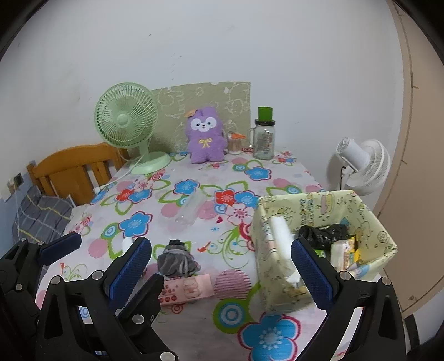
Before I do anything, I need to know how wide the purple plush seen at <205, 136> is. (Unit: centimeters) 13.0 cm
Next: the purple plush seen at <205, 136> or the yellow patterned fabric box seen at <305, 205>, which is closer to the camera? the yellow patterned fabric box
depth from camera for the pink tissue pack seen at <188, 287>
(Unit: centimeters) 22.4 cm
